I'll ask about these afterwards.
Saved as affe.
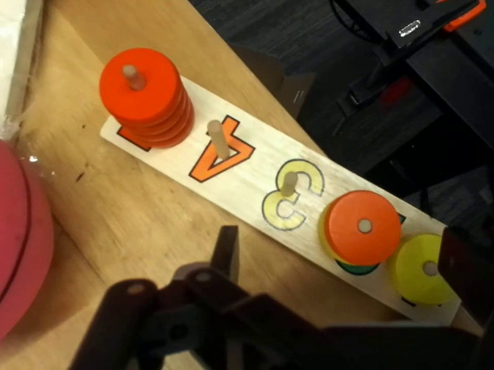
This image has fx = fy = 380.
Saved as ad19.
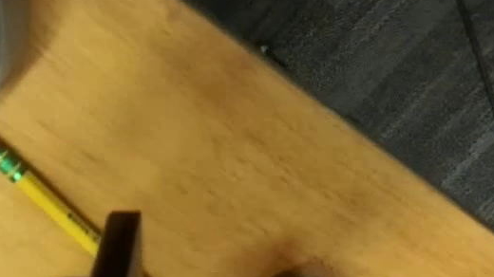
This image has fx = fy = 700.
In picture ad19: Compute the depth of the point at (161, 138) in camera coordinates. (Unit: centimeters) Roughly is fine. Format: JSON {"estimate_cm": 26}
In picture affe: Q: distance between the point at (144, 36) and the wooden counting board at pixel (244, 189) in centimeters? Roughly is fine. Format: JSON {"estimate_cm": 12}
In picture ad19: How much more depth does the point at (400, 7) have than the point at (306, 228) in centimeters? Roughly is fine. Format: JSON {"estimate_cm": 89}
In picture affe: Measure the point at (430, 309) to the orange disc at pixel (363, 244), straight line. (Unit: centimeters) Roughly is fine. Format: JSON {"estimate_cm": 5}
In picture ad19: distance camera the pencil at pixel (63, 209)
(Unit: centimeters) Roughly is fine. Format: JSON {"estimate_cm": 26}
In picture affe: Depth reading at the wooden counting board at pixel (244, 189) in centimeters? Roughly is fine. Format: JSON {"estimate_cm": 21}
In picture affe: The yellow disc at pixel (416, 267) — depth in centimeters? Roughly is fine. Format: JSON {"estimate_cm": 18}
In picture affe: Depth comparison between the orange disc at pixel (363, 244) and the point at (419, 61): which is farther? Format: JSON {"estimate": "point at (419, 61)"}
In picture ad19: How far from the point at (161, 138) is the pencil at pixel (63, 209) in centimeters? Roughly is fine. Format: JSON {"estimate_cm": 5}
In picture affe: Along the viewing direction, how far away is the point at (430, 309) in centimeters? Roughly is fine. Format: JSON {"estimate_cm": 19}
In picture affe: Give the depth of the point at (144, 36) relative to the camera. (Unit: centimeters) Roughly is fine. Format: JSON {"estimate_cm": 24}
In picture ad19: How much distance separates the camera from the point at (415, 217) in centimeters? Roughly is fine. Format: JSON {"estimate_cm": 29}
